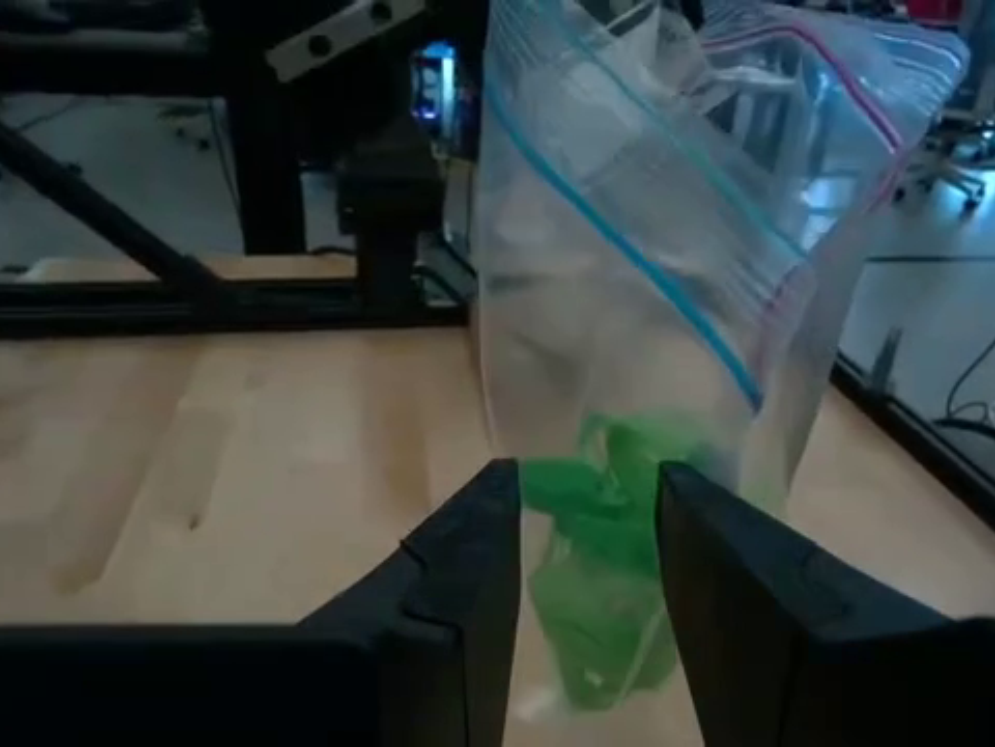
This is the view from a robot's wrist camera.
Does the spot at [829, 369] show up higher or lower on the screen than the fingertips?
higher
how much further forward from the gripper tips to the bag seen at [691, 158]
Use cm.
3.9
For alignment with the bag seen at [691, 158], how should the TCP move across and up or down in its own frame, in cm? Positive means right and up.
[2.2, 5.0]
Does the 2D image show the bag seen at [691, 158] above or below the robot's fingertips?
above
